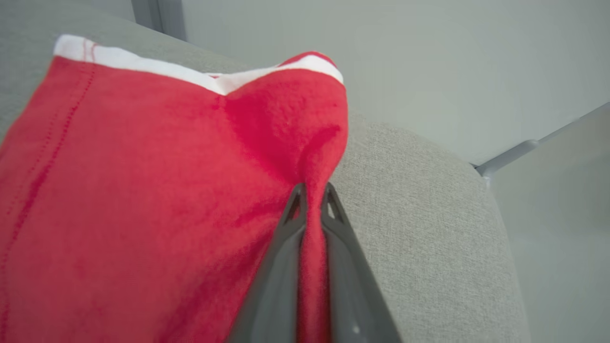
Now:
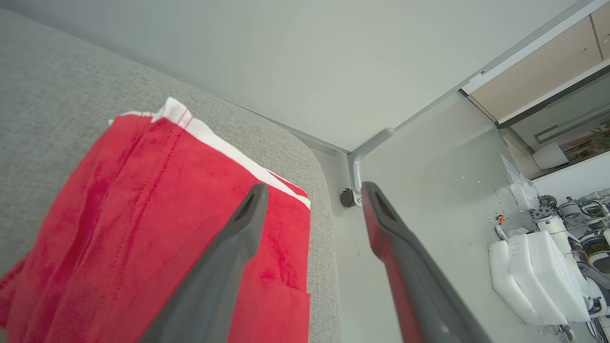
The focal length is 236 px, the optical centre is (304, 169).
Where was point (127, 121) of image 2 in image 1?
moved
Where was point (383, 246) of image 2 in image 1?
on the gripper
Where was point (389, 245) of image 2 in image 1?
on the gripper
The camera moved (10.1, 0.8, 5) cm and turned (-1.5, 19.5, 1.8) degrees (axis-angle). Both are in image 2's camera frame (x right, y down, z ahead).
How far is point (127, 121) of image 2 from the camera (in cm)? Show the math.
In image 1: it moved, so can't triangulate
Depth ≈ 13.5 cm
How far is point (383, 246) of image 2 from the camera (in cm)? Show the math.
In image 1: it moves with the camera, so can't triangulate
Depth ≈ 8.2 cm
